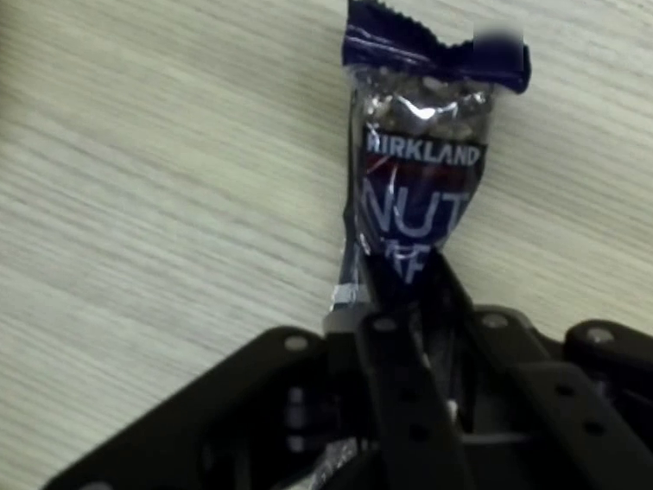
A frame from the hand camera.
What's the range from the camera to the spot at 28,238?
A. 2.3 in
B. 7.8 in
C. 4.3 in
B
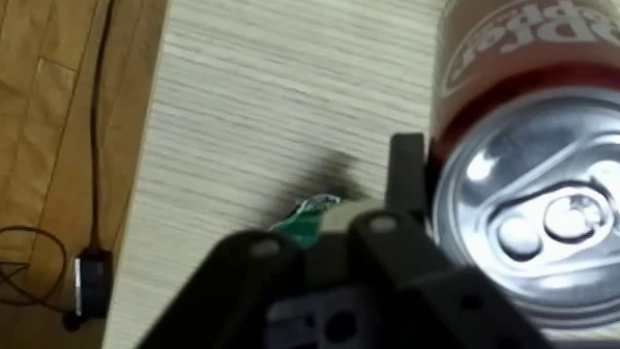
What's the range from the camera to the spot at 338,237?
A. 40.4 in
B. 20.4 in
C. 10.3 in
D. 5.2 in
D
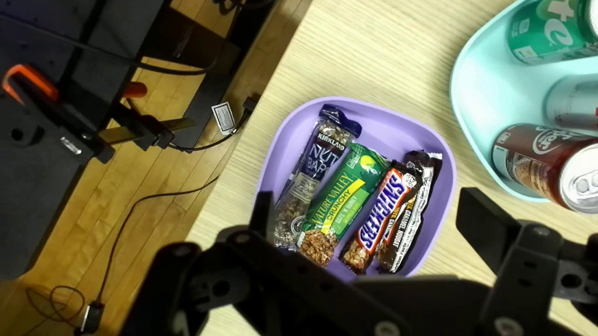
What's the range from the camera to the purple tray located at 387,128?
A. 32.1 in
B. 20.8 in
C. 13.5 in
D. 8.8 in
C
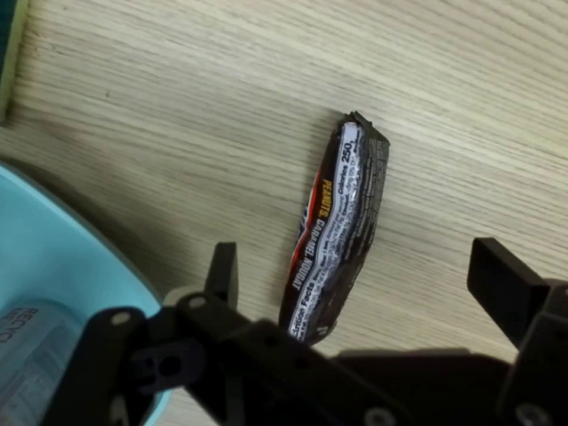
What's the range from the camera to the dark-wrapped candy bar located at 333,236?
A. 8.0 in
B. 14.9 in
A
